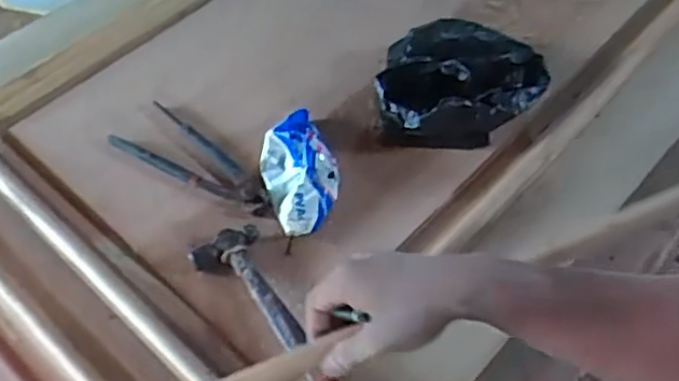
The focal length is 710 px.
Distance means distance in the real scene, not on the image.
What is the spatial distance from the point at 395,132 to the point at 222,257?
26.3 centimetres

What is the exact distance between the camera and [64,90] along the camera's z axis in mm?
965

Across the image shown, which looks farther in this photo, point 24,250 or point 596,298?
point 24,250

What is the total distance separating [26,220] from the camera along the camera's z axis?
2.618 feet

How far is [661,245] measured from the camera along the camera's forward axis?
36.39 inches

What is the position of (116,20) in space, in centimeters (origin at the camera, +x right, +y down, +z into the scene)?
(-31.9, -24.4, 100.0)

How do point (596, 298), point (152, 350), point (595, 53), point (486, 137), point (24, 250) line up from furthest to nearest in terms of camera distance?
point (595, 53) → point (486, 137) → point (24, 250) → point (152, 350) → point (596, 298)

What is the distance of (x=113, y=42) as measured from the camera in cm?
101.0

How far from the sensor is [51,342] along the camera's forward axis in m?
0.71

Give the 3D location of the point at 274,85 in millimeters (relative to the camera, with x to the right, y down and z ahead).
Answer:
(-91, -146, 983)

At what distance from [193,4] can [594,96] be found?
608 mm

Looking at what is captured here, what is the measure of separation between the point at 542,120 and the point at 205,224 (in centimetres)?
43.4

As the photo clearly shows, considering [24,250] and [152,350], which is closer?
[152,350]

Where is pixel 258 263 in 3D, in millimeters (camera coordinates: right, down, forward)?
(-89, 79, 773)

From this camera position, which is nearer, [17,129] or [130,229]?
[130,229]

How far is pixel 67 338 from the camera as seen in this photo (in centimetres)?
71.3

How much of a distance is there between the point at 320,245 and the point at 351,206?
63mm

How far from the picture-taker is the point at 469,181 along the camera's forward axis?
2.827 ft

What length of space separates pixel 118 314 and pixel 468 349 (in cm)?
35.8

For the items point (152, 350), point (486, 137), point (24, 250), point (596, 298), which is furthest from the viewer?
point (486, 137)

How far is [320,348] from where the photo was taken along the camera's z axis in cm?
60.4

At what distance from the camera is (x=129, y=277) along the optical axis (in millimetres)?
774

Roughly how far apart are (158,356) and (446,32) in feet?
1.72
